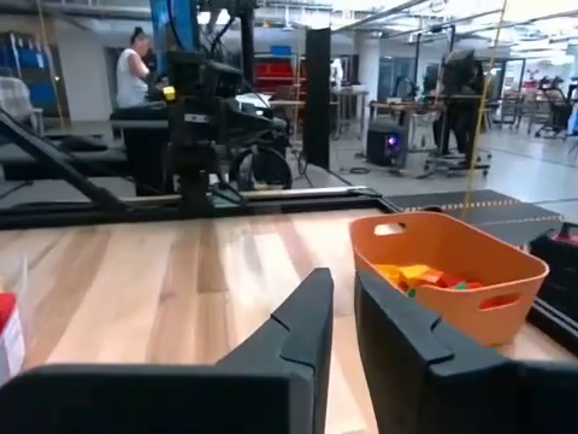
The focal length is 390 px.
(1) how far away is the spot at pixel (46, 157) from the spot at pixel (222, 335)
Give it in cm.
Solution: About 48.5 cm, straight-line.
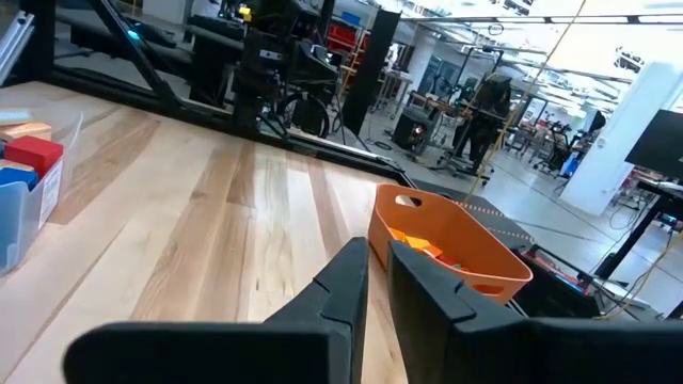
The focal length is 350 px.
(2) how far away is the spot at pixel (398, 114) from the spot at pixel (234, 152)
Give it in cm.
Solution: About 470.5 cm, straight-line.
